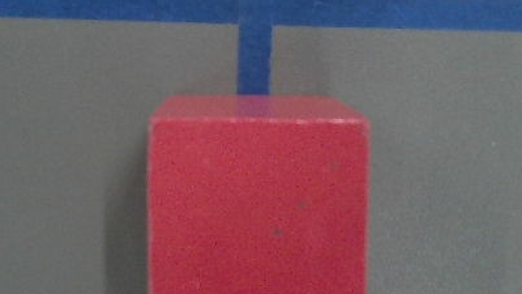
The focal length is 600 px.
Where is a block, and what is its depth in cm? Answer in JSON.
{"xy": [257, 179], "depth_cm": 13.6}
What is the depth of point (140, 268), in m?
0.19
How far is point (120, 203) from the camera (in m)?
0.19
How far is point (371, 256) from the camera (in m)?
0.19
